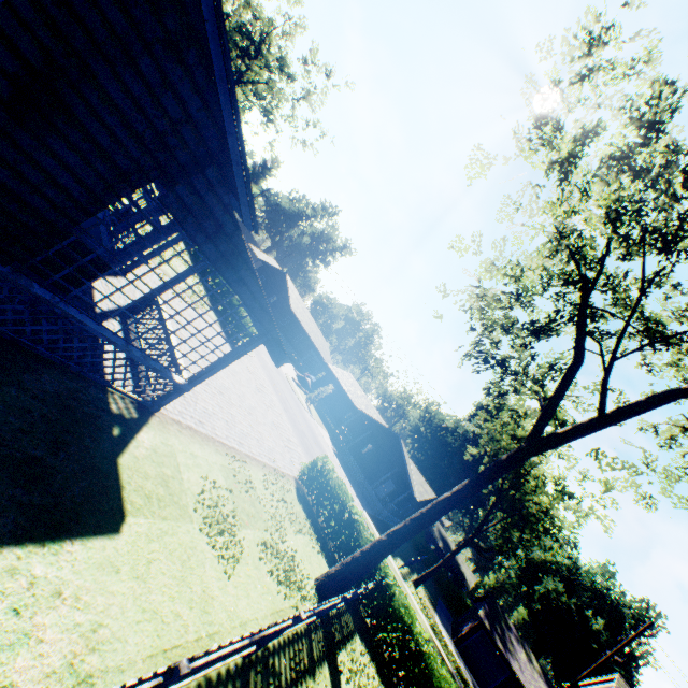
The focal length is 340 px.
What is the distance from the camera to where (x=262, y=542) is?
963 cm

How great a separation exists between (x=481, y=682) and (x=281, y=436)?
3155 cm

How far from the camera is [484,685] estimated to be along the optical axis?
30312 mm

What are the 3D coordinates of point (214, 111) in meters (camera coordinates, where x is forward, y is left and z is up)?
(4.99, 1.88, 3.37)

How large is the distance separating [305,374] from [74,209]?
49.1m

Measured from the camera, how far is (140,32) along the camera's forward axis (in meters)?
4.10

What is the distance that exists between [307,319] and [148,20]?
172 feet

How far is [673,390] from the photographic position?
1030 centimetres

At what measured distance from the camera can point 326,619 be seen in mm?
10516

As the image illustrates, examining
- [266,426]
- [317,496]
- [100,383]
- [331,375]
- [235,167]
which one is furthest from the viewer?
[331,375]

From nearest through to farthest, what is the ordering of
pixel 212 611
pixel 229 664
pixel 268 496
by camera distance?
pixel 229 664, pixel 212 611, pixel 268 496

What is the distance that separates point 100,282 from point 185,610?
887cm

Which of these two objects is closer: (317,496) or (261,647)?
(261,647)

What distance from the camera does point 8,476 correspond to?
4.46 m

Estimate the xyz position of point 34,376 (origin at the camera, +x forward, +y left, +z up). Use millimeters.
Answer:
(5836, 5243, -556)

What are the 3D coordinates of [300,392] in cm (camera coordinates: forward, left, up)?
(3944, 499, -561)

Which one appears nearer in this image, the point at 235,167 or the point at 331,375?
the point at 235,167

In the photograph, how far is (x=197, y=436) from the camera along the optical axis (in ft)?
32.5

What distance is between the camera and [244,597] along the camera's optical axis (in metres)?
7.49

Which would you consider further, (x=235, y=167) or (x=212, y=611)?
(x=212, y=611)

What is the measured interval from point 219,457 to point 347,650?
7.15 metres

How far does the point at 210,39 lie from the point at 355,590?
42.8ft

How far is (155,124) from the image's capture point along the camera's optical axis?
475 centimetres
